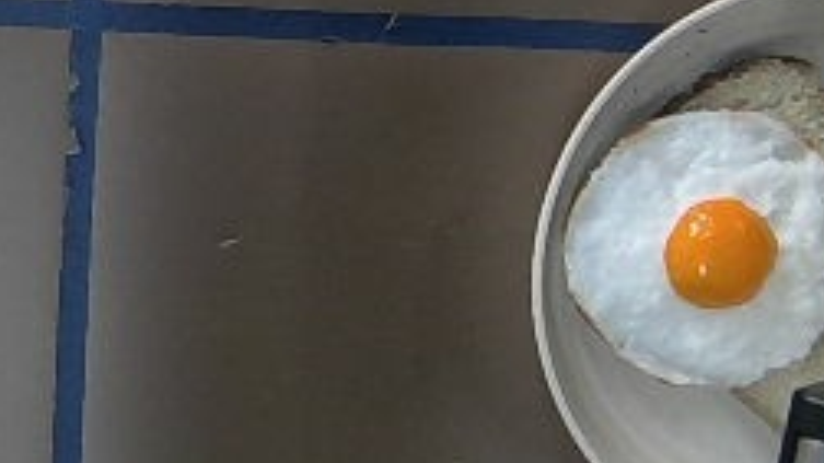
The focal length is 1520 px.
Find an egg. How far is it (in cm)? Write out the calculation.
Location: (704, 244)
Endpoints: (704, 113), (704, 382)
Apparent span = 382 − 113 = 269 px
True span ≈ 8.8 cm
Distance from the camera = focal length × true span ÷ apparent span = 1520 × 8.8 ÷ 269 = 49.7 cm
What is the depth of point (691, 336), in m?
0.491
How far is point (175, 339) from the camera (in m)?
0.514
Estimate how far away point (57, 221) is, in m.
0.509
